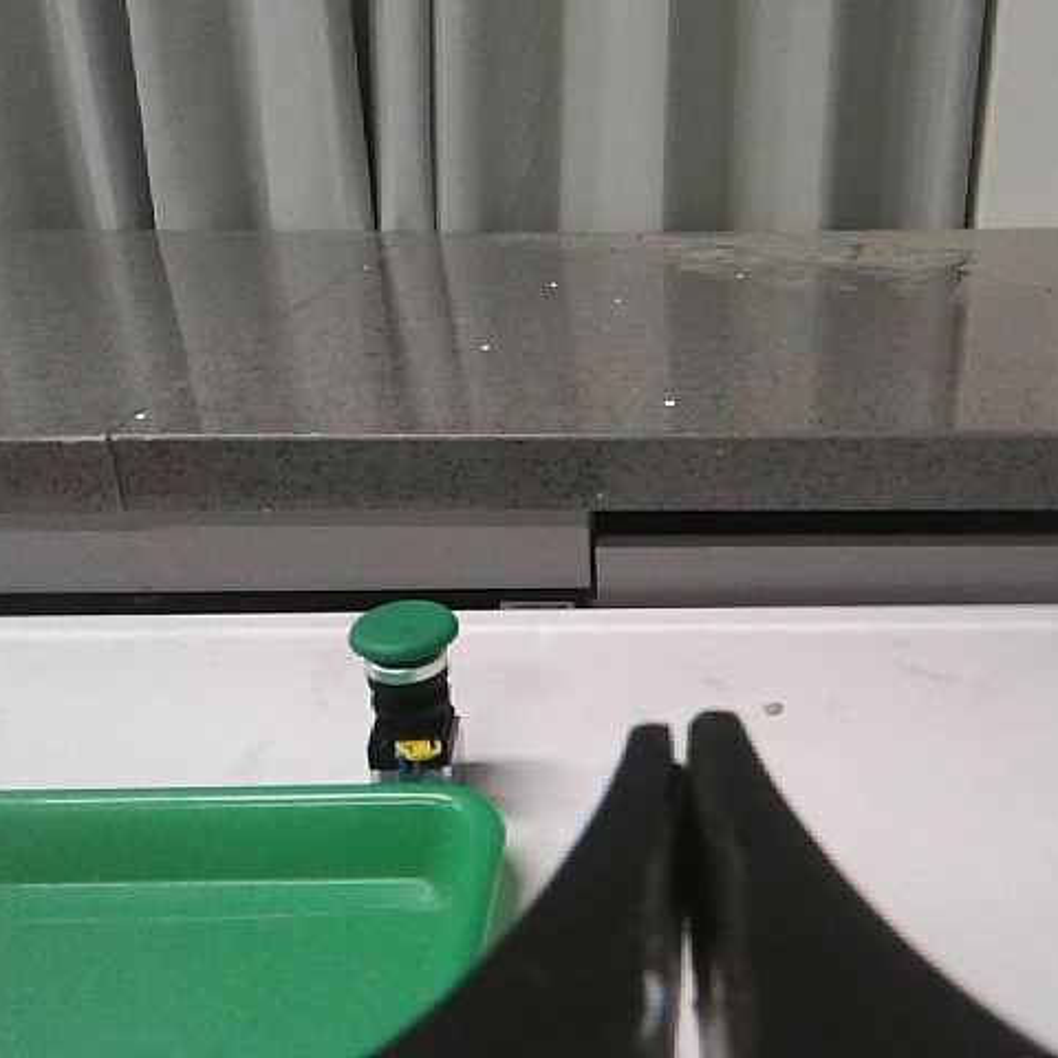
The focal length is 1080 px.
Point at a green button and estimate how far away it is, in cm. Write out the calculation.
Pixel: (404, 633)
Edges: (351, 633), (457, 633)
Size in pixels = 457 − 351 = 106 px
Physical size ≈ 3.7 cm
Distance from the camera = focal length × physical size / size in pixels = 1080 × 3.7 / 106 = 37.7 cm
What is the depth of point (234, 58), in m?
1.05
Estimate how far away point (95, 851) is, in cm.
38.2
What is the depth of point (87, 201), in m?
1.09
